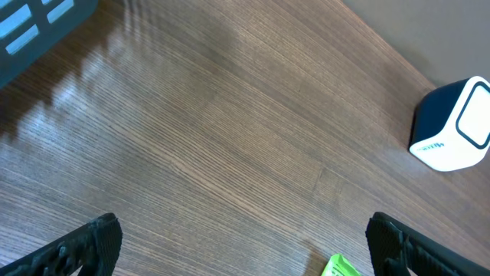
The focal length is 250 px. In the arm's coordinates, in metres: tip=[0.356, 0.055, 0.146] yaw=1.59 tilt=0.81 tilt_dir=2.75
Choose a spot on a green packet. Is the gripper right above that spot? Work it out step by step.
Green packet: pixel (338, 263)
Spot straight below the gripper: (179, 215)
Gap right in the image ≈ 0.172 m
Gap up in the image ≈ -0.051 m
Image right, in the arm's axes = (cos(yaw), sin(yaw)) = (cos(1.59), sin(1.59)) = (-0.019, 1.000)
Image up, in the arm's axes = (-sin(yaw), cos(yaw)) = (-1.000, -0.019)
Move = gap right × image right + gap up × image up = 0.172 × (-0.019, 1.000) + (-0.051) × (-1.000, -0.019) = (0.048, 0.173) m
Goal = tip + move = (0.356, 0.055) + (0.048, 0.173) = (0.404, 0.228) m
Length of the move = √(0.048² + 0.173²) = 0.180 m
Lined up (within 0.02 m)? 0.180 ≥ 0.02, so no
